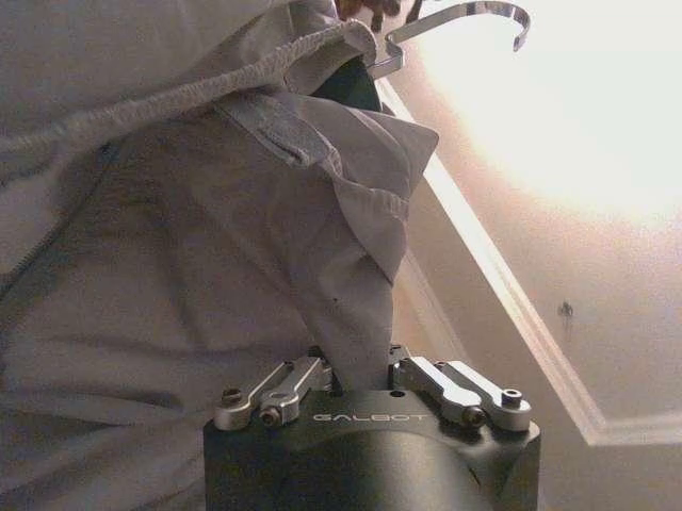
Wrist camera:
From the camera, how far is the point at column 567, row 396? Answer in m. Number only.
Answer:
2.01
Depth reading at the point at column 554, row 351? Answer in m. Number only.
Answer:
2.06
How far away from the viewer does the point at column 467, row 228 sit? Answer in m. Number only.
Answer:
2.33
